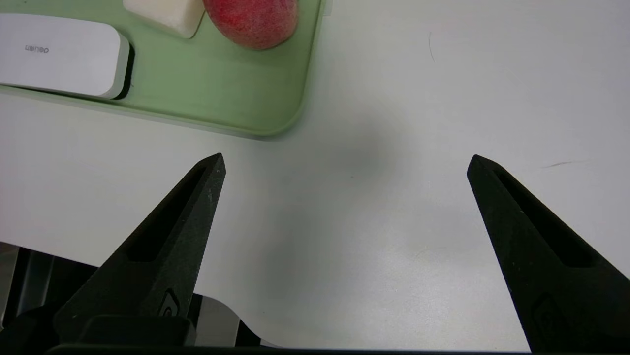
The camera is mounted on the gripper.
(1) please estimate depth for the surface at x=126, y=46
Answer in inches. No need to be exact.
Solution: ~11 in
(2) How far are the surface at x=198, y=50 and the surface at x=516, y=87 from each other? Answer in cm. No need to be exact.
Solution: ~26 cm
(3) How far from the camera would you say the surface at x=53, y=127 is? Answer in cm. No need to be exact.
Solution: ~30 cm
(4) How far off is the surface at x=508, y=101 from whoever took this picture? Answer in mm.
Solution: ~242 mm
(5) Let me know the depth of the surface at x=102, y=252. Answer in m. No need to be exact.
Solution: ~0.29 m
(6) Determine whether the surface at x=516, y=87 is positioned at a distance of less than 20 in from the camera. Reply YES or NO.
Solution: YES
